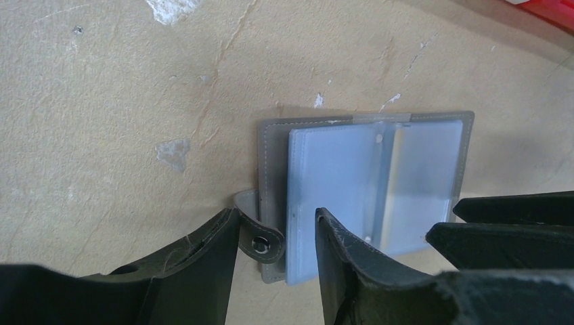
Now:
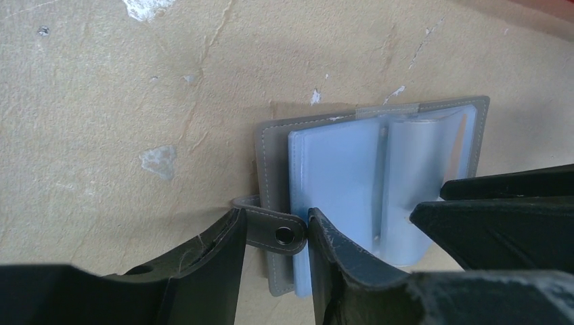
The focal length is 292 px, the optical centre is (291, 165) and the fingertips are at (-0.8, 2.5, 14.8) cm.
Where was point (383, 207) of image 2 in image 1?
[377, 210]
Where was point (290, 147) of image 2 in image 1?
[290, 143]
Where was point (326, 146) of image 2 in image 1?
[327, 146]
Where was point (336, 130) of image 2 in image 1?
[335, 131]
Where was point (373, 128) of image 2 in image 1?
[369, 133]
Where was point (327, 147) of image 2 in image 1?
[327, 147]
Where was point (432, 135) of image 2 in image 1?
[424, 143]
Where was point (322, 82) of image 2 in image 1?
[325, 87]
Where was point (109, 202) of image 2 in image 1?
[125, 189]
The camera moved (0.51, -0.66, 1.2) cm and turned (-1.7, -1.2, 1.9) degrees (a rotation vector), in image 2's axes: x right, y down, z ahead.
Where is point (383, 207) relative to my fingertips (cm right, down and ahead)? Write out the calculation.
In image 1: (377, 210)
Lens distortion: small
With the camera's turn undone = (377, 210) rotated by (1.7, 1.2, -1.9) degrees = (385, 198)
Shift in y = 198 - 207 = -9 px, too small to triangulate
Depth ≈ 18.3 cm
Right of the camera = (x - centre x) · depth / focal length = (383 - 291) · 18.3 / 292 = 5.8 cm
Down from the camera = (y - centre y) · depth / focal length = (207 - 165) · 18.3 / 292 = 2.6 cm
From the fingertips = (right, down, depth) - fingertips = (5.8, 2.6, 18.3) - (-0.8, 2.5, 14.8) = (6.6, 0.1, 3.5) cm
Is that point where the fingertips would close? no
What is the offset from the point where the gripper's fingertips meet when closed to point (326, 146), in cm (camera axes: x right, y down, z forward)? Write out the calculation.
In image 1: (327, 146)
Lens distortion: small
With the camera's turn undone = (327, 146) rotated by (1.7, 1.2, -1.9) degrees = (333, 136)
Shift in y = 136 - 146 = -10 px
Pixels from centre = 136 - 165 = -29 px
Depth = (focal length · move down - pixels from centre · move ahead) / shift = (292 · (-0.66) - (-29) · 1.2) / (-10) = (-192.72 - (-34.8)) / (-10) = -157.92 / (-10) = 15.8 cm
Right of the camera = (x - centre x) · depth / focal length = (326 - 291) · 15.8 / 292 = 1.9 cm
Down from the camera = (y - centre y) · depth / focal length = (146 - 165) · 15.8 / 292 = -1.0 cm
From the fingertips = (right, down, depth) - fingertips = (1.9, -1.0, 15.8) - (-0.8, 2.5, 14.8) = (2.7, -3.5, 1.0) cm
Is that point where the fingertips would close? no
